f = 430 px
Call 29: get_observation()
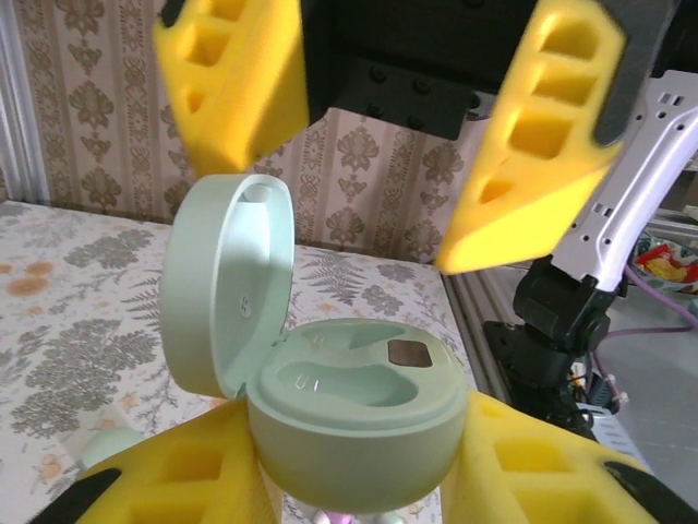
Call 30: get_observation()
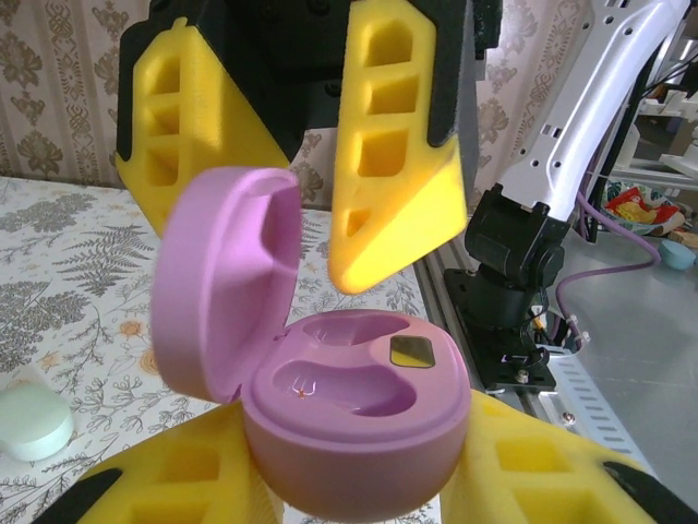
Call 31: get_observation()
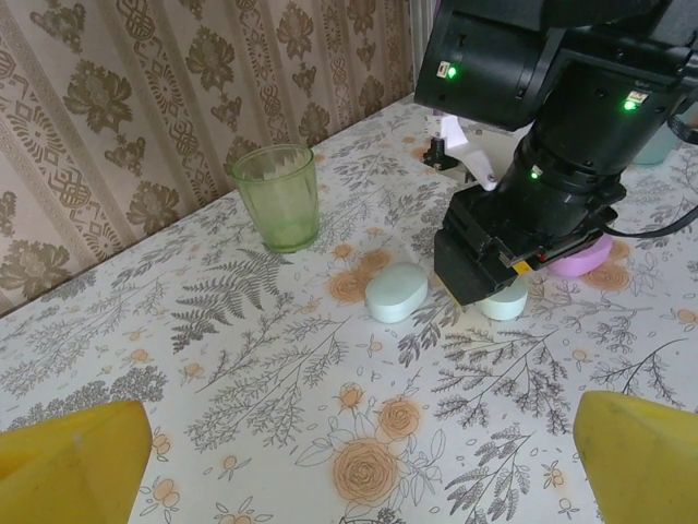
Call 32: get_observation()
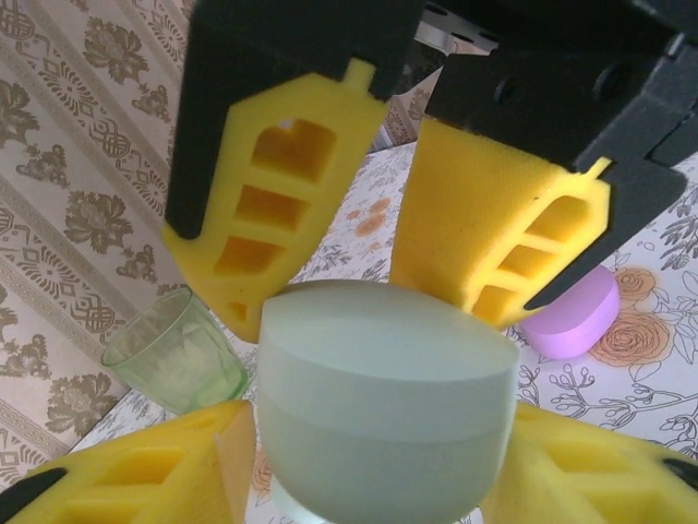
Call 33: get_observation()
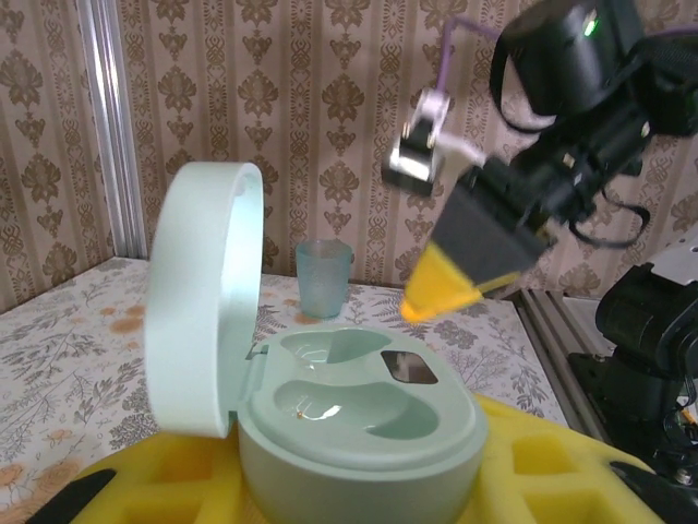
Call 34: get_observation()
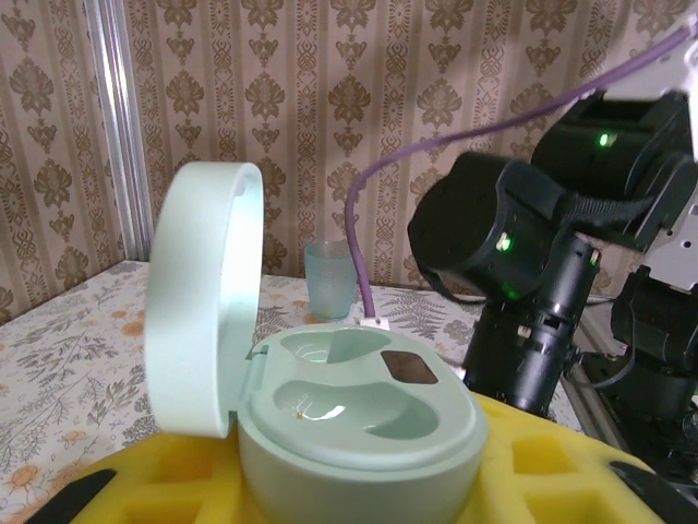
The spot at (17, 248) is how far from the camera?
~58.4 centimeters.
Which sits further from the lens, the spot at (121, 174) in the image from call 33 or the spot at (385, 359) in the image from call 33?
The spot at (121, 174) in the image from call 33.
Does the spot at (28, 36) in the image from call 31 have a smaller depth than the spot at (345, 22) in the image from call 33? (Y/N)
Y.
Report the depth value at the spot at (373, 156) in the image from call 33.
~70.0 centimeters.
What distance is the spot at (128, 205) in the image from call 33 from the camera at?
~77.9 centimeters.
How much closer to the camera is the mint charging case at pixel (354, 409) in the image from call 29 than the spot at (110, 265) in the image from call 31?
41.7 centimeters.
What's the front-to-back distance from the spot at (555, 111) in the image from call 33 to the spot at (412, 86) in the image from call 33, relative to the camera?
~39.1 centimeters.
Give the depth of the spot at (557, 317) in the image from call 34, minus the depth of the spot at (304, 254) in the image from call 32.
17.0 centimeters.
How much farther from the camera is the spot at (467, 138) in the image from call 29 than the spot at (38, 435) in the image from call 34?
28.9 centimeters.
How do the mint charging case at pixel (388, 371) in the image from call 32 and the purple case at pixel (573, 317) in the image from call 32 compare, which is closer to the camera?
The mint charging case.
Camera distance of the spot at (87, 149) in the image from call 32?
~45.9 centimeters.
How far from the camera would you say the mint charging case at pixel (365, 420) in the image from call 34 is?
~7.4 centimeters.
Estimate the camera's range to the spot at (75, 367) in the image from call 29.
~40.5 centimeters.
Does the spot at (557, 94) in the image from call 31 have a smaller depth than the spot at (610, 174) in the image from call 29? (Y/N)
Y.
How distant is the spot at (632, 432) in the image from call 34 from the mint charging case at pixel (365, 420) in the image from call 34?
~44.2 centimeters.
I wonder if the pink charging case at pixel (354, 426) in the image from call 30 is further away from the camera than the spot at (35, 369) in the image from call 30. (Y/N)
N.
